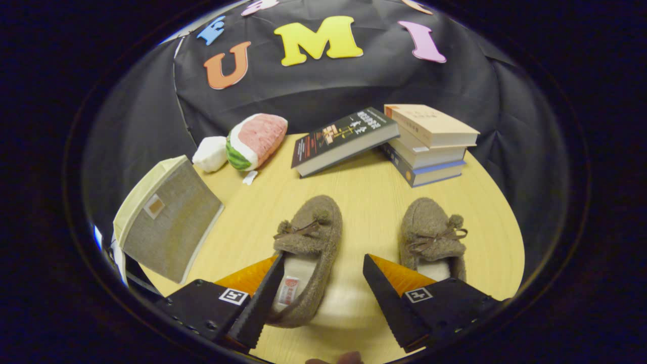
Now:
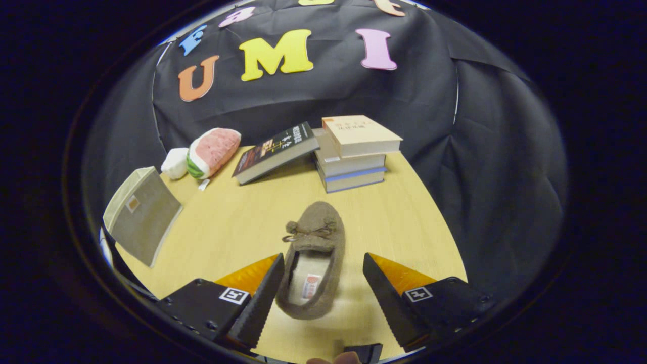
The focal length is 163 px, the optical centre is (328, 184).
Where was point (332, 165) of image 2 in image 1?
[419, 156]
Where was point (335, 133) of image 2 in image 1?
[415, 120]
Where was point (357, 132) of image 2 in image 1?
[433, 121]
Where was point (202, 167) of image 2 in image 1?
[249, 156]
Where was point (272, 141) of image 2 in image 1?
[335, 127]
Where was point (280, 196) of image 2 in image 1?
[358, 191]
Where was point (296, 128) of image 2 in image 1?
[362, 114]
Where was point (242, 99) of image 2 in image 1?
[285, 84]
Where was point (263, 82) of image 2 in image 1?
[307, 67]
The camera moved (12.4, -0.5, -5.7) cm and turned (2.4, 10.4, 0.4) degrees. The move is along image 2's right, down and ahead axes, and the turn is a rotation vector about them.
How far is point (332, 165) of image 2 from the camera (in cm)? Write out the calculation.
In image 1: (419, 156)
Lens distortion: too large to triangulate
Estimated depth ≈ 37.8 cm
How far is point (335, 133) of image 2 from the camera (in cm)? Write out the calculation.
In image 1: (415, 120)
Lens distortion: too large to triangulate
Estimated depth ≈ 41.1 cm
